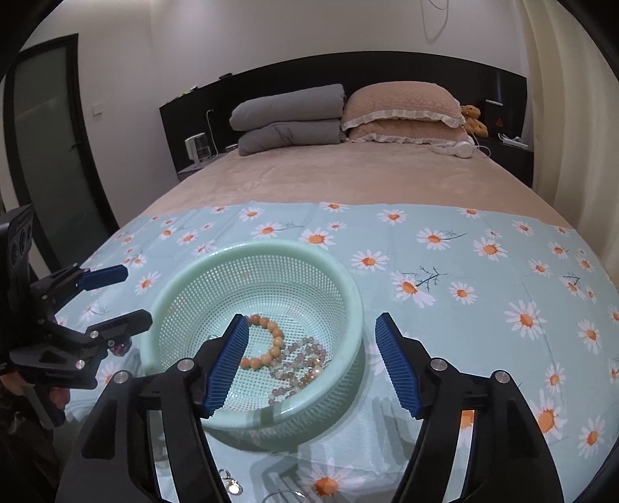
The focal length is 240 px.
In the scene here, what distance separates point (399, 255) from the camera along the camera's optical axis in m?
0.339

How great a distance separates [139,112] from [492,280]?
2450 millimetres

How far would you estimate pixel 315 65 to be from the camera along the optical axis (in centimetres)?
119.1

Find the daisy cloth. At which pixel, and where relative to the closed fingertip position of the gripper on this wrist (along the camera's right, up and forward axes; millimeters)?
(484, 271), offset (256, 16, 151)

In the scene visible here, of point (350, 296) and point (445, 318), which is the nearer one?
point (350, 296)

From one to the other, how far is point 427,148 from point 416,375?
116.0cm

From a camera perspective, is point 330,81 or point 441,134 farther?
point 330,81

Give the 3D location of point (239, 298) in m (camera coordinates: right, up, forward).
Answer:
(-0.090, -0.053, 0.295)

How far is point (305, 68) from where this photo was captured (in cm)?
121.7

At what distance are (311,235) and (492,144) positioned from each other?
1339 millimetres

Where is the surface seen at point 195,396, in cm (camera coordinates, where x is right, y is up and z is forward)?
(-3.8, -4.6, 6.3)

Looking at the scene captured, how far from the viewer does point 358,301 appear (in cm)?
19.0

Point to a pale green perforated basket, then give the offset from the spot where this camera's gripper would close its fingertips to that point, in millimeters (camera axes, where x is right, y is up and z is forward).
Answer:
[348,286], offset (34, 11, 76)

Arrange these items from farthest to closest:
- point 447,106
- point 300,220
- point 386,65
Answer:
point 386,65 > point 447,106 > point 300,220

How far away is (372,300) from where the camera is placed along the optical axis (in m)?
0.278

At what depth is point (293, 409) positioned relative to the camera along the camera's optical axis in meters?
0.125

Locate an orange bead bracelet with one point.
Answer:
(277, 341)

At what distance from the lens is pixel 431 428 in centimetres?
4.9

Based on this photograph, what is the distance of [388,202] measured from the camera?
48.7 cm

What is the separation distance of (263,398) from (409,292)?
209mm

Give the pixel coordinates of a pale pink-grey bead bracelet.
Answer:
(302, 360)
